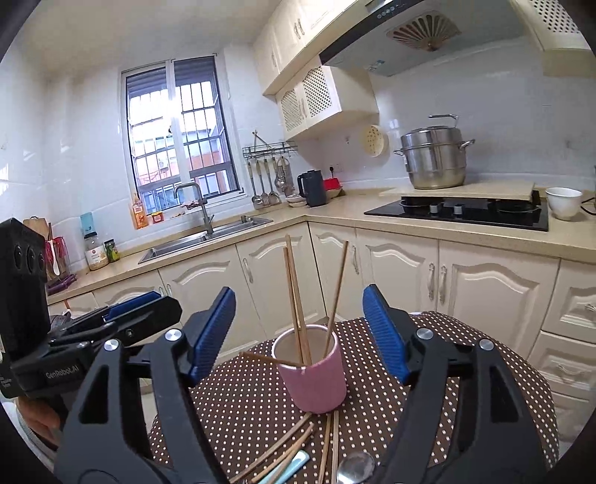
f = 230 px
<question>What's the distance from my viewpoint to the point at 366,387?</question>
<answer>0.3 metres.</answer>
<question>Tell me: the point at 183,155 or the point at 196,249, which is nearer the camera?</question>
<answer>The point at 196,249.</answer>
<question>Depth estimate for the point at 171,232, please.</question>
<answer>1.5 metres.</answer>
<question>How far is the point at 240,110 from me, looking through this camera?</question>
<answer>1.6 metres.</answer>
